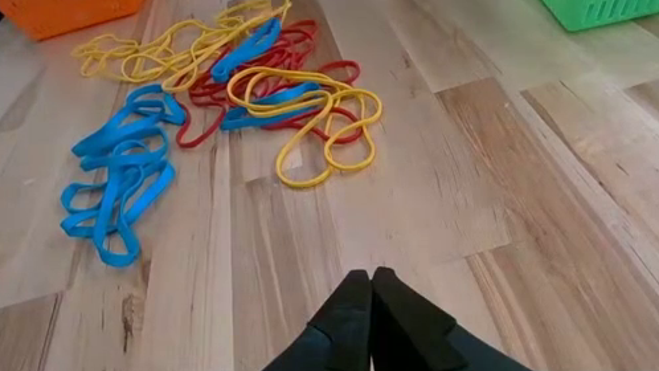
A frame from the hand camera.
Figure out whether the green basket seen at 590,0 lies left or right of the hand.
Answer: Right
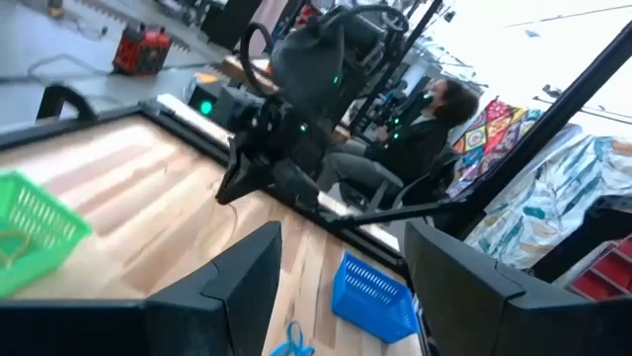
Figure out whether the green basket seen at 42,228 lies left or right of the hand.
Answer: Left
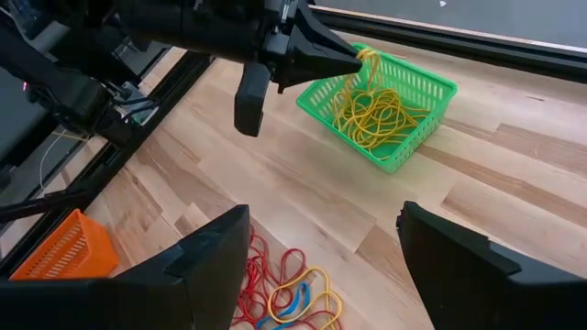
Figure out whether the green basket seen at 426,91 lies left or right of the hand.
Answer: Right
